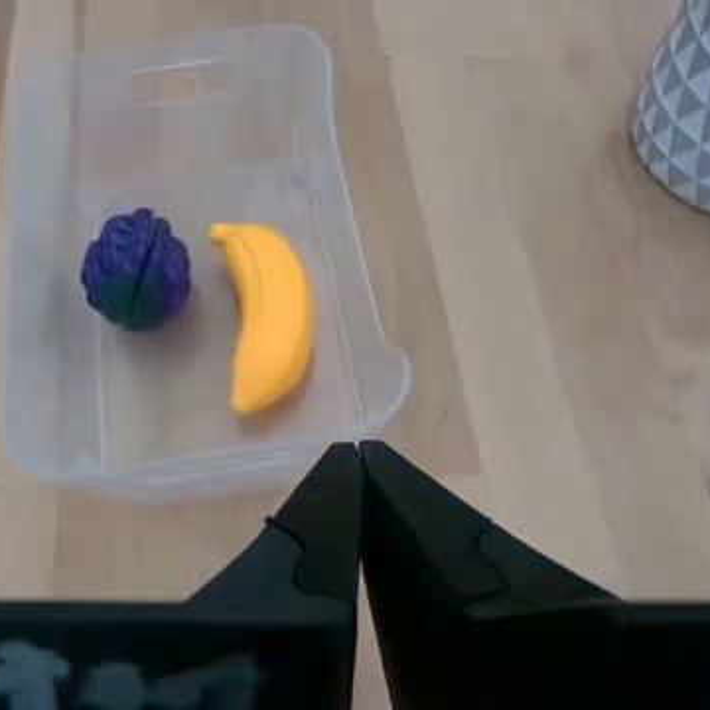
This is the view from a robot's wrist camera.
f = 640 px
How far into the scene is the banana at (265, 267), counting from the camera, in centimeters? 28.5 cm.
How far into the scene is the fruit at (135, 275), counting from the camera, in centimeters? 27.2 cm.
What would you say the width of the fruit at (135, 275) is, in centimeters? 4.5 cm.
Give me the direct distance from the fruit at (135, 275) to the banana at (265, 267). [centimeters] 5.7 cm.
